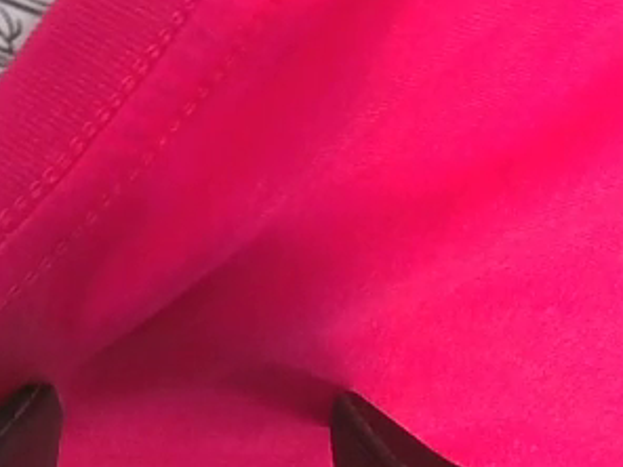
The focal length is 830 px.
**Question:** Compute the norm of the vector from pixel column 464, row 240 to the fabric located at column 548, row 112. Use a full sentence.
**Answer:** The distance of pixel column 464, row 240 from the fabric located at column 548, row 112 is about 2.1 cm.

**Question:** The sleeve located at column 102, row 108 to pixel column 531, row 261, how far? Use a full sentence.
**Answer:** Going straight from the sleeve located at column 102, row 108 to pixel column 531, row 261 covers 7.1 cm.

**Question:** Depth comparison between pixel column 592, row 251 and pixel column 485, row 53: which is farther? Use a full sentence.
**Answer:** Of pixel column 592, row 251 and pixel column 485, row 53, the more remote from the camera is pixel column 592, row 251.

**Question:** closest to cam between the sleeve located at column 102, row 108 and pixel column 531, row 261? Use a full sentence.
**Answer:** When the sleeve located at column 102, row 108 and pixel column 531, row 261 are compared by distance to the camera, the closer is the sleeve located at column 102, row 108.

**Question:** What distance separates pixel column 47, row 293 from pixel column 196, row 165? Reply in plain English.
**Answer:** Straight-line distance, pixel column 47, row 293 to pixel column 196, row 165: 3.0 cm.

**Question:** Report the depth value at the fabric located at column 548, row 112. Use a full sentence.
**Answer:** The distance between the lens and the fabric located at column 548, row 112 is 12.3 cm.

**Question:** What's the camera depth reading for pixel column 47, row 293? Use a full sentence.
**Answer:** By my estimate, pixel column 47, row 293 is 11.9 cm from the camera.

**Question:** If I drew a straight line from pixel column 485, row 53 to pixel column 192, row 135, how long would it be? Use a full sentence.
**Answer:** As the crow flies, pixel column 485, row 53 to pixel column 192, row 135 is 4.1 cm.

